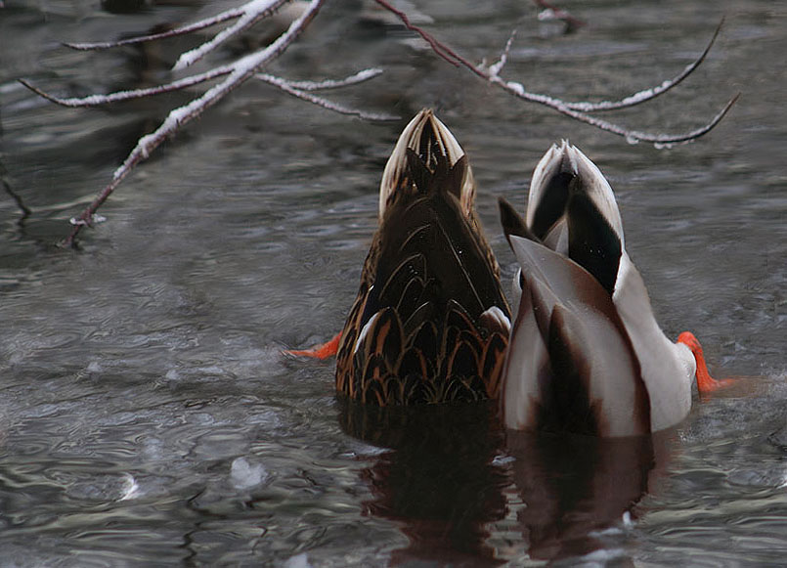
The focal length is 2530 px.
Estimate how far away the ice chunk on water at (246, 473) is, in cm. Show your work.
Edge pixels: (229, 473), (267, 473)
True size ≈ 12.0 cm
Size in the image = 267 − 229 = 38 px
Distance from the camera = focal length × true size / size in the image = 2530 × 12.0 / 38 = 798.9 cm
